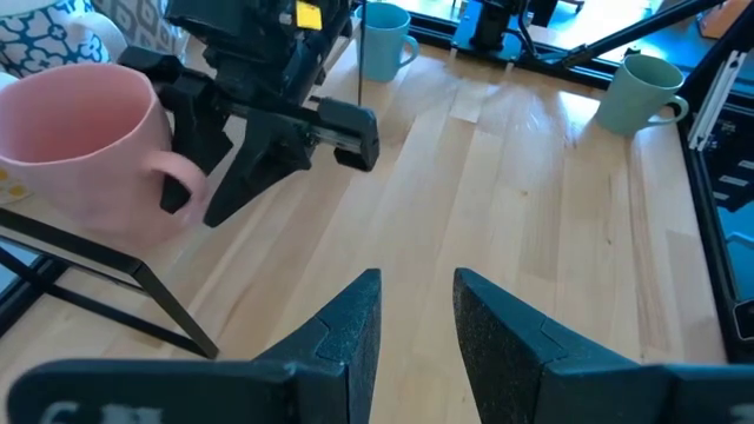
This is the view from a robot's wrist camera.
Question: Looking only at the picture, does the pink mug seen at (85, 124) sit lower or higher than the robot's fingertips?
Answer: In the picture, the pink mug seen at (85, 124) appears higher than the robot's fingertips.

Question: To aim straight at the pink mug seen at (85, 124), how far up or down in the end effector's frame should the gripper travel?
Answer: Nudge it 28 millimeters up.

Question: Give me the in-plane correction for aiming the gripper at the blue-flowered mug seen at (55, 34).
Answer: Move 241 millimeters to the left and 85 millimeters up.

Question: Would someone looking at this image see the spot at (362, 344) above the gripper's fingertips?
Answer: No.

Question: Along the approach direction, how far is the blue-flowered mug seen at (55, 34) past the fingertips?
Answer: I'd say 198 millimeters.

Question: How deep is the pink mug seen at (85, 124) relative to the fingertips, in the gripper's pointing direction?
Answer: About 150 millimeters.

